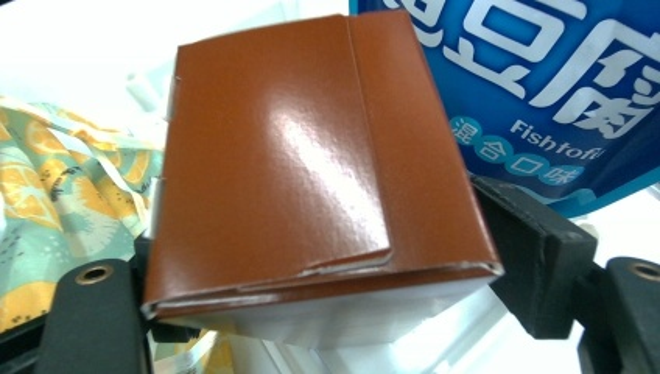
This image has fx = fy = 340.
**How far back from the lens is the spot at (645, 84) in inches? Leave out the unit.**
4.1

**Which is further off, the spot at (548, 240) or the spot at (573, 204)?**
spot at (573, 204)

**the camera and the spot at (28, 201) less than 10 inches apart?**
yep

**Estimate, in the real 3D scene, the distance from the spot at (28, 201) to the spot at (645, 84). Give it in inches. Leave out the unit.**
9.3

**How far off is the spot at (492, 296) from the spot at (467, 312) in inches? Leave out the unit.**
0.8

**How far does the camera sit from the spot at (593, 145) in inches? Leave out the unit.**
5.0

